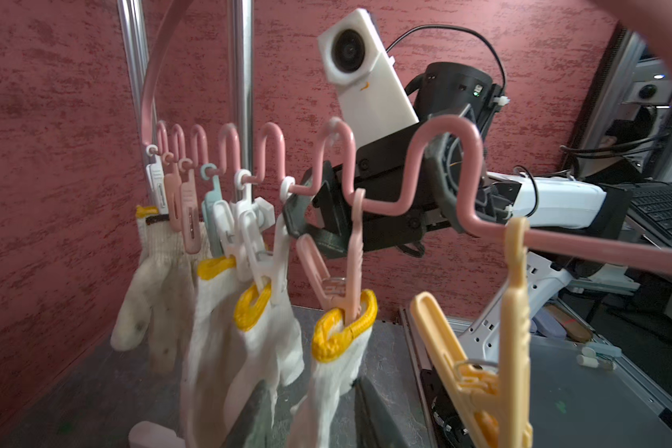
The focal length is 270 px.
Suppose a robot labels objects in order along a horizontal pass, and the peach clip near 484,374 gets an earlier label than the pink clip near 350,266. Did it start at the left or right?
right
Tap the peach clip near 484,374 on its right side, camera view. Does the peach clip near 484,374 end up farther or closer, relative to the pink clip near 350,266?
closer
